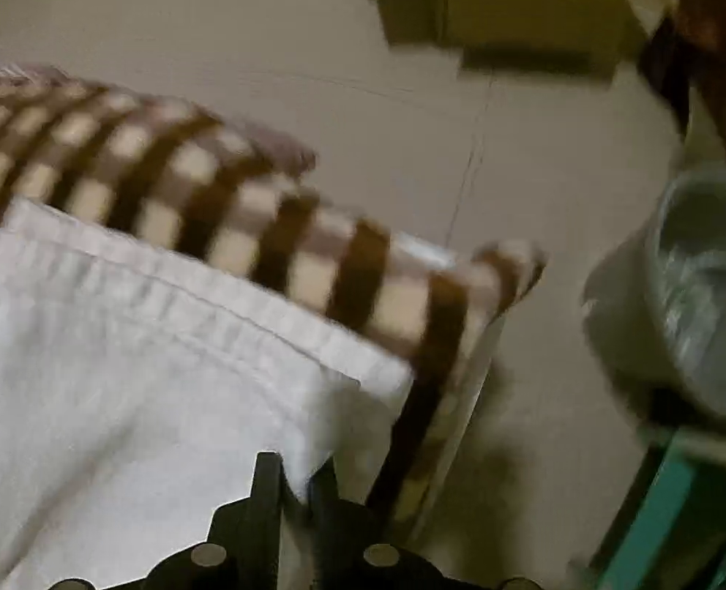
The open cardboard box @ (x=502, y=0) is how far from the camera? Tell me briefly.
The z-distance from the camera to the open cardboard box @ (x=502, y=0) is 65.3cm.
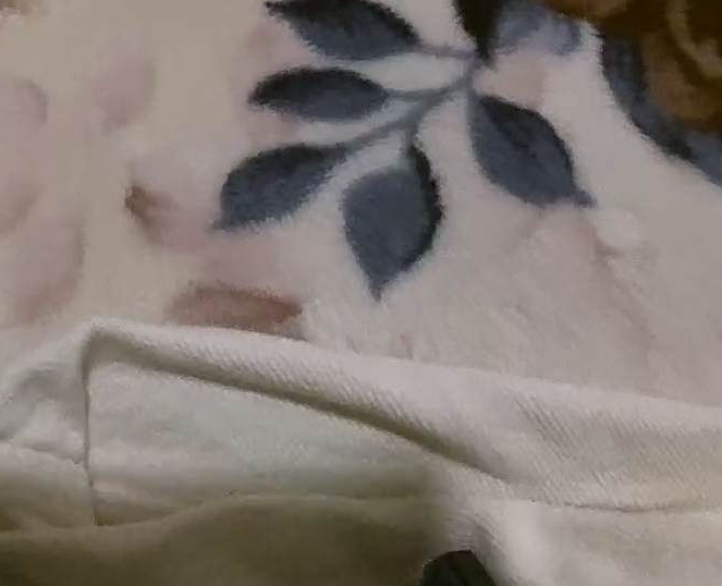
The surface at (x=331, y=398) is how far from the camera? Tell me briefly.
The z-distance from the camera to the surface at (x=331, y=398) is 13.0cm.
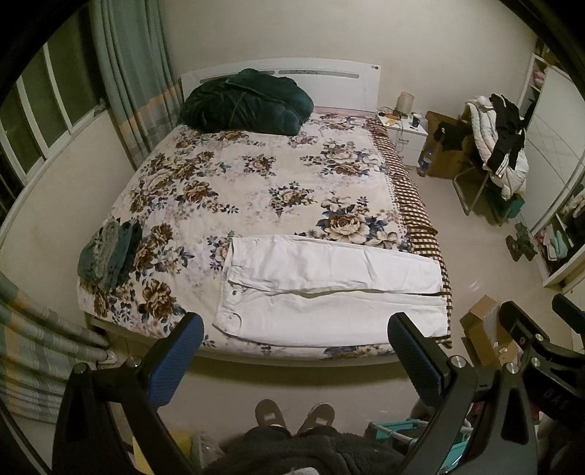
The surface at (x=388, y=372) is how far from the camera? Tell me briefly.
The z-distance from the camera to the surface at (x=388, y=372) is 123.8cm.
